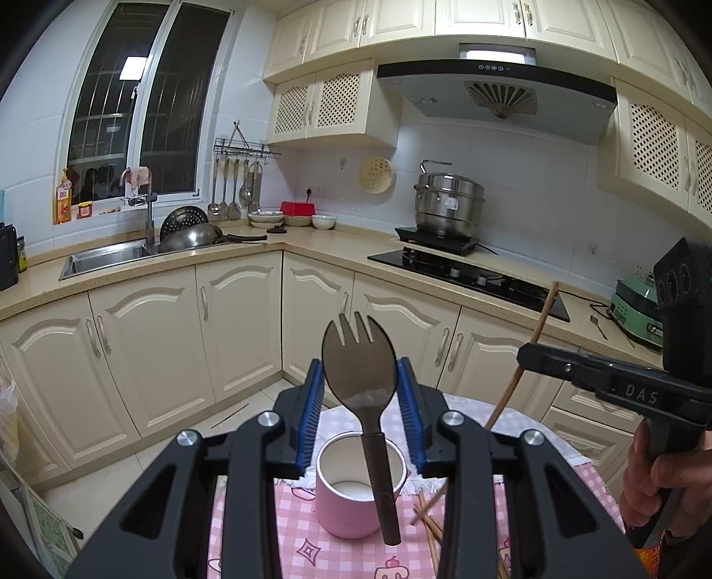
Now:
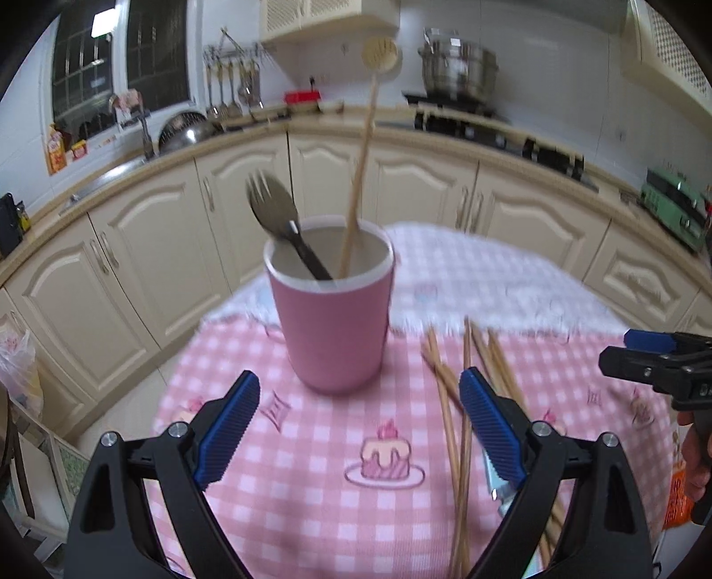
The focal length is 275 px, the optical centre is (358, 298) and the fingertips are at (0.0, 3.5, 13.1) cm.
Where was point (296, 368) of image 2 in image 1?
[322, 523]
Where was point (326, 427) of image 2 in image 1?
[348, 562]
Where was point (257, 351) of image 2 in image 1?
[287, 507]
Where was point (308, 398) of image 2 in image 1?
[332, 543]
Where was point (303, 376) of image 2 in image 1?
[329, 528]
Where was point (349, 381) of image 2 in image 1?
[365, 532]
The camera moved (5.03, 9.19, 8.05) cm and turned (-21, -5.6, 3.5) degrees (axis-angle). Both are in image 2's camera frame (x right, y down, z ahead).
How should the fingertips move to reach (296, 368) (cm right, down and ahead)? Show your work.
In image 1: (322, 523)
Lens distortion: large, but it mostly cancels out here
With the camera's turn undone = (322, 523) rotated by (21, 5.6, -3.5) degrees = (362, 389)
Shift in x = 362 - 296 = 66 px
Pixels from centre = 362 - 358 = 4 px
Depth = (focal length · move right - pixels from centre · move ahead) / shift = (275 · 5.03 - 4 · 8.05) / 66 = (1383.25 - 32.2) / 66 = 1351.05 / 66 = 20.5 cm
Right of the camera ≈ -4.9 cm
Down from the camera ≈ 5.4 cm
From the fingertips = (right, down, depth) - fingertips = (-4.9, 5.4, 20.5) - (0.0, 3.5, 13.1) = (-4.9, 1.9, 7.4) cm
Between the fingers? no
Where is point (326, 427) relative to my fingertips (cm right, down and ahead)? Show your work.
In image 1: (348, 562)
Lens distortion: too large to triangulate
Depth by eye ≈ 18.7 cm
Right of the camera ≈ -2.4 cm
Down from the camera ≈ 9.6 cm
From the fingertips = (right, down, depth) - fingertips = (-2.4, 9.6, 18.7) - (0.0, 3.5, 13.1) = (-2.4, 6.1, 5.6) cm
Between the fingers? no
